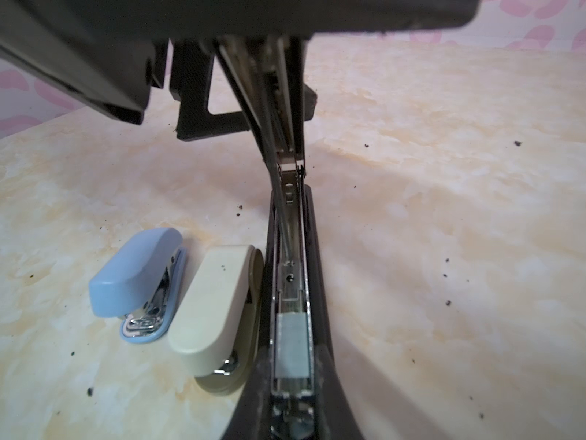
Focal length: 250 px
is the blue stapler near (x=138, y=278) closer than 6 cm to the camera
nope
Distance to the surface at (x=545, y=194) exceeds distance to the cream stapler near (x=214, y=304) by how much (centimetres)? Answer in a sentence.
Depth difference is 7.0 cm.
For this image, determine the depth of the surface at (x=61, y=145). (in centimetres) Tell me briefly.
Estimated at 31.5 cm.
